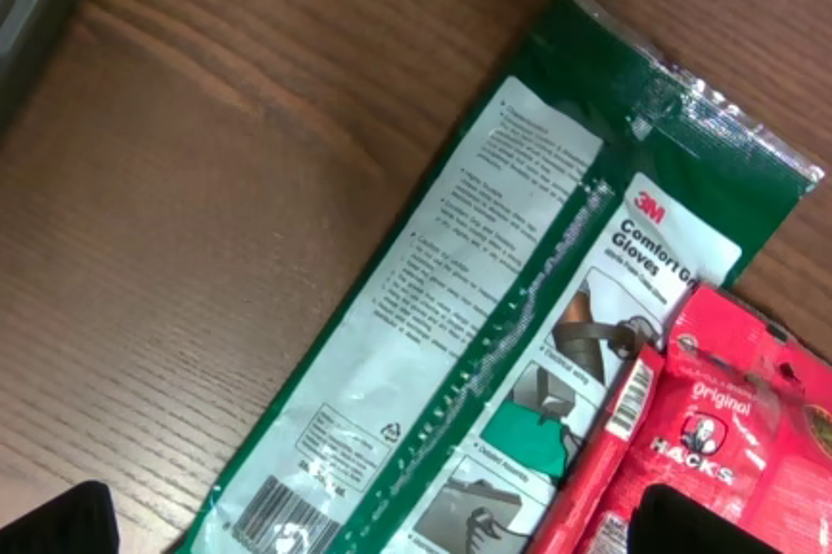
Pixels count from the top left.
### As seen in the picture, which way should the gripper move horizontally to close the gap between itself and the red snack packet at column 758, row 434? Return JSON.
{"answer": "right"}

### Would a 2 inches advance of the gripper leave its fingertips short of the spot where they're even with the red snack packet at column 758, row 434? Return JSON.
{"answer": true}

